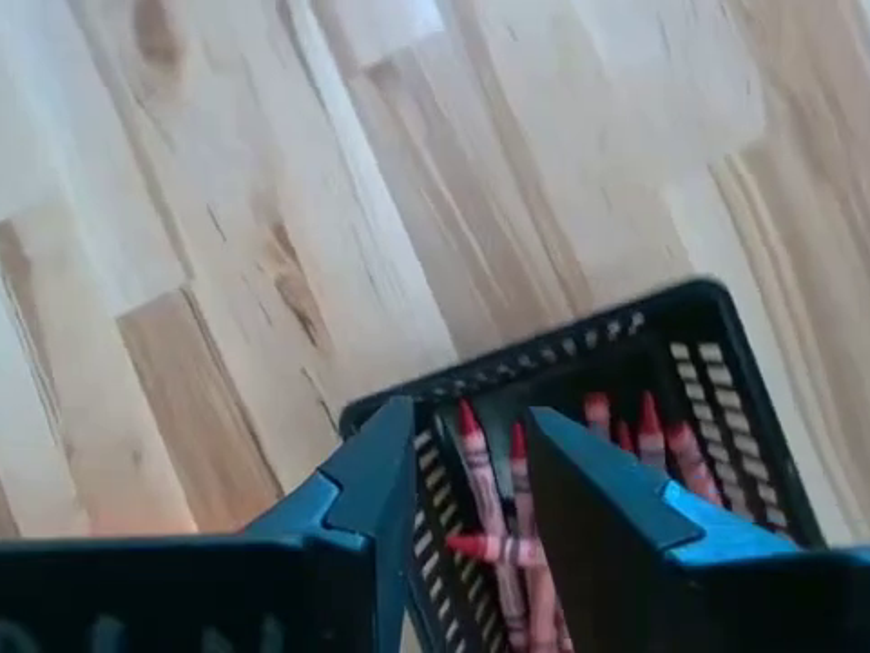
From the jaws, how far left or right is the black basket at (662, 345) (inches)? Round it.

right by 3 inches

Horizontally speaking, is the red crayon at (649, 438) right of the tool tip? Yes or no?

yes

What's the approach distance from the fingertips to the black basket at (662, 345) (inches)? Round it.

3 inches

How far is the red crayon at (649, 438) displaced vertically from the end effector's aim, in the end effector frame (inches)? Round it.

down by 2 inches

